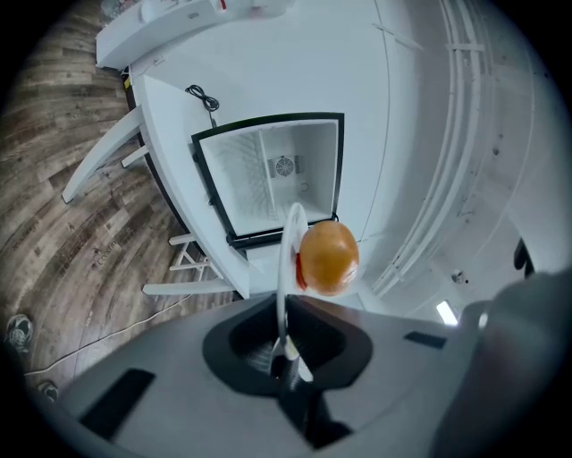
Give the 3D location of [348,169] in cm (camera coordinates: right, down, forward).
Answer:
(16.7, -16.2, 33.2)

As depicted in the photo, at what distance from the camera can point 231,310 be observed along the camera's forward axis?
7.0cm

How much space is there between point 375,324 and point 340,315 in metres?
0.020

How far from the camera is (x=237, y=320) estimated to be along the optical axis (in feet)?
0.198

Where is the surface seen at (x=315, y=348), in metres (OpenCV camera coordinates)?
(0.018, 0.075, 0.067)

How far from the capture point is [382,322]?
5.2cm

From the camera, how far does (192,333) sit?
45mm

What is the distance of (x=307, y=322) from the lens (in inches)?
2.95

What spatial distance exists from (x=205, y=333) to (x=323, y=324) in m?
0.060

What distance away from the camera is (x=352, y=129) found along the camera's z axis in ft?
0.848

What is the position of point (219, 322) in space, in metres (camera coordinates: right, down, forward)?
(-0.034, 0.048, 0.057)

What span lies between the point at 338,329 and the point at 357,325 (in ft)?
0.034

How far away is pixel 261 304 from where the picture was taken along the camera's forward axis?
0.083 metres

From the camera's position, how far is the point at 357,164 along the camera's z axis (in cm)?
31.7

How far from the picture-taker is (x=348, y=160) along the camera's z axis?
31.4 centimetres
